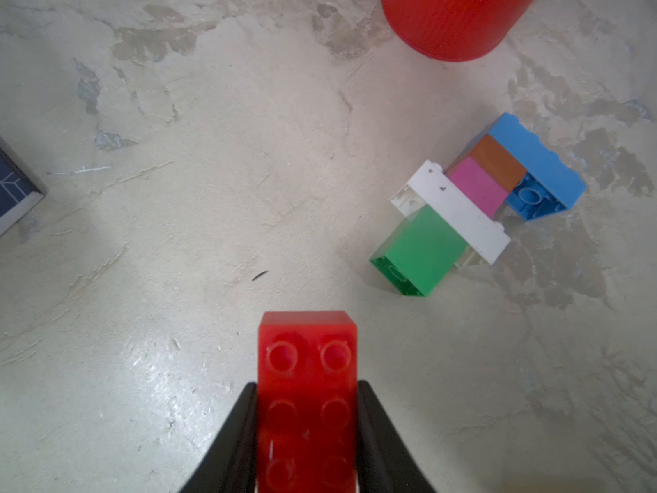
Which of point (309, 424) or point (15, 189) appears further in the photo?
point (15, 189)

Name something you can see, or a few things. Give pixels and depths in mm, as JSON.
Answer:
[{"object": "red oblong lego brick", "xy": [307, 342], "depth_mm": 89}]

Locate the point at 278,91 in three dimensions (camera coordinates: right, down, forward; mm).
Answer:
(-37, -103, 196)

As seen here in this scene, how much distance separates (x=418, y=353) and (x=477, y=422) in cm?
5.3

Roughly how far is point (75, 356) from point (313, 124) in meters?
0.204

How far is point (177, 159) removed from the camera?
7.05 inches

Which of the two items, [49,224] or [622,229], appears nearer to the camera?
[49,224]

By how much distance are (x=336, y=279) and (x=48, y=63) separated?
0.241 meters

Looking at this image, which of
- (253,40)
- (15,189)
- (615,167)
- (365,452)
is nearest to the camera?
(365,452)

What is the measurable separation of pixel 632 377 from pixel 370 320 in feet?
0.590

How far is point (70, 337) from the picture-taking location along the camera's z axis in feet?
0.511

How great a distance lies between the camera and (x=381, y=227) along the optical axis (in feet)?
0.627

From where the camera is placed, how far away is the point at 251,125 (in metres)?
0.189

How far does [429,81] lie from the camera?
213 millimetres

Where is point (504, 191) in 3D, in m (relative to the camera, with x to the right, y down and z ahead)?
(0.102, -0.030, 0.170)

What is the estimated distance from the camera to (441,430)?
0.589ft

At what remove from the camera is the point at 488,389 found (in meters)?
0.187

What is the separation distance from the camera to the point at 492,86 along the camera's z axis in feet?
0.722
